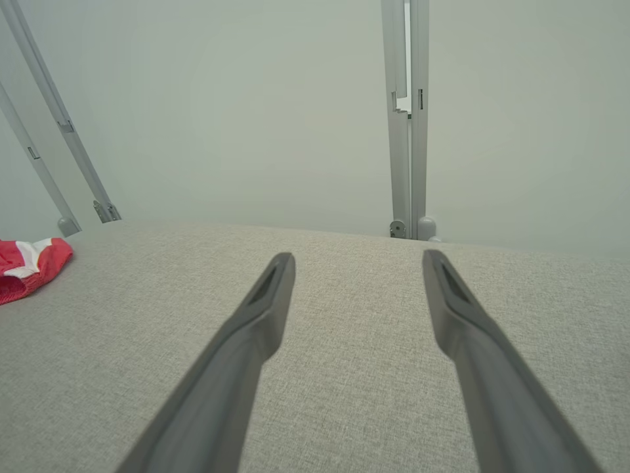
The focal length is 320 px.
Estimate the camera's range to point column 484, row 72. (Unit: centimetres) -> roughly 51.5 centimetres
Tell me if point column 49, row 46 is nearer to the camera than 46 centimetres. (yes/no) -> no
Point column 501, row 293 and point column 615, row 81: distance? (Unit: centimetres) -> roughly 43.7 centimetres
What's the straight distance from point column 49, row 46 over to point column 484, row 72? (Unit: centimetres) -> roughly 110.7 centimetres
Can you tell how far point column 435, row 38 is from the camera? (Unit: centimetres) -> roughly 52.3 centimetres
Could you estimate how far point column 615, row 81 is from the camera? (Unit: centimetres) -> roughly 43.8 centimetres
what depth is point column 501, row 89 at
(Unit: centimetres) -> roughly 51.5 centimetres
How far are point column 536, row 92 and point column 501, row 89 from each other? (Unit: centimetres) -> roughly 5.6 centimetres
